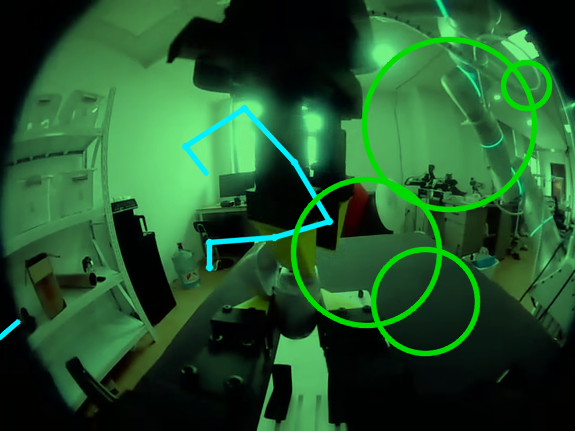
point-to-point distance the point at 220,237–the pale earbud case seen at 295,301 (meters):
2.49
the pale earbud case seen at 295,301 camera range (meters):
0.09
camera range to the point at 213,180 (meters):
2.75
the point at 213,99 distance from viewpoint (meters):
2.51
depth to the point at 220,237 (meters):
2.36
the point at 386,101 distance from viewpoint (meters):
2.32
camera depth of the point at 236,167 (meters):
2.89
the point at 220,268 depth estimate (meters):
2.15
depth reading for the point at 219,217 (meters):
2.45
